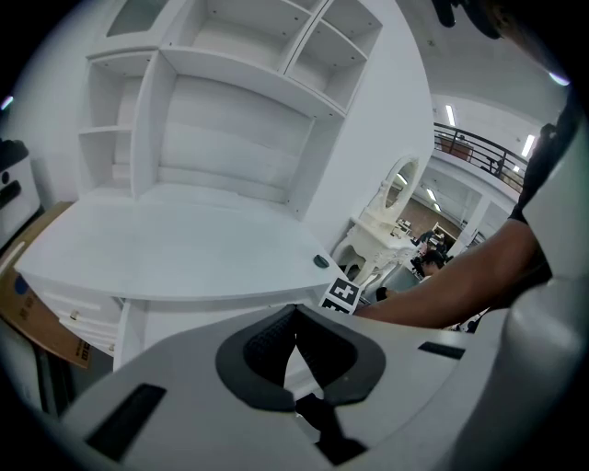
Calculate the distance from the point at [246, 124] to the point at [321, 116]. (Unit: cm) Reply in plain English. The distance of the point at [246, 124] from the point at [321, 116] is about 34.9 cm.
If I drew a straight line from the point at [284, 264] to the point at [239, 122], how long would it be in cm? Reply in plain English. As the crow flies, the point at [284, 264] to the point at [239, 122] is 64.5 cm.
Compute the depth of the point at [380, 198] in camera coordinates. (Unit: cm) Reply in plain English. The camera sees the point at [380, 198] at a depth of 119.3 cm.
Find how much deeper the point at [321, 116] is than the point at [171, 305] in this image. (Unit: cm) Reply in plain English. The point at [321, 116] is more remote from the camera than the point at [171, 305] by 25.1 cm.
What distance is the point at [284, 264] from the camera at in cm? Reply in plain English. Relative to the camera, the point at [284, 264] sits at a depth of 38.2 cm.
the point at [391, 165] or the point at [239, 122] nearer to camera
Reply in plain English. Measured from the camera, the closer of the point at [391, 165] and the point at [239, 122] is the point at [239, 122].
